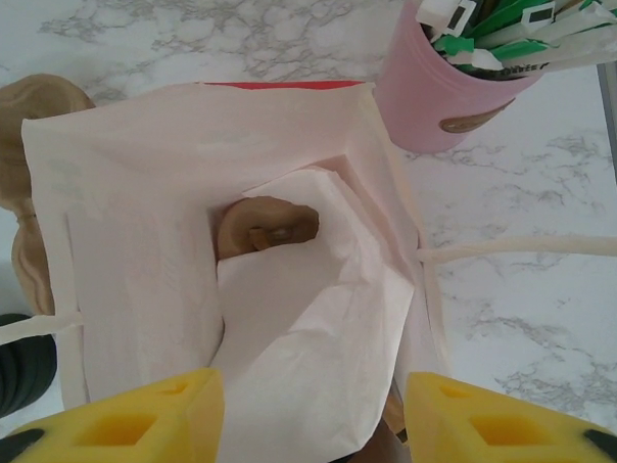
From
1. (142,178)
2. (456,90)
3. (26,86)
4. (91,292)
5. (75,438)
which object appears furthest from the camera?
(26,86)

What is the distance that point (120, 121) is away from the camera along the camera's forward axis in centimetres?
13.7

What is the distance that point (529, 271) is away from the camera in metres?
0.380

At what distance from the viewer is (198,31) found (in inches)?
15.97

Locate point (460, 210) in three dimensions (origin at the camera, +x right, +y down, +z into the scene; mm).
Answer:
(147, -21, 387)

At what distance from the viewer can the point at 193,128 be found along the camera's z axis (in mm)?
155

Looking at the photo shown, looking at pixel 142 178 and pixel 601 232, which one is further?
pixel 601 232

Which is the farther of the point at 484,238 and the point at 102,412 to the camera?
the point at 484,238

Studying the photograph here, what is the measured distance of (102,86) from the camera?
0.402 meters

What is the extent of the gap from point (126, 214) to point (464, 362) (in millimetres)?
329

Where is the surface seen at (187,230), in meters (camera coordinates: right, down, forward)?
(-0.078, -0.001, 0.259)

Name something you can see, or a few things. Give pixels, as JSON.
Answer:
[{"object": "brown rounded form", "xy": [267, 228]}]

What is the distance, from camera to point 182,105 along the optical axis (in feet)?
0.447

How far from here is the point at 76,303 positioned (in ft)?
0.416

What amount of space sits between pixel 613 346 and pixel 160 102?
0.442 meters

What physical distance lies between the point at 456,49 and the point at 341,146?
7.1cm

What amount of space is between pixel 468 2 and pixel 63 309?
7.97 inches

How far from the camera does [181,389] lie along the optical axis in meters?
0.080
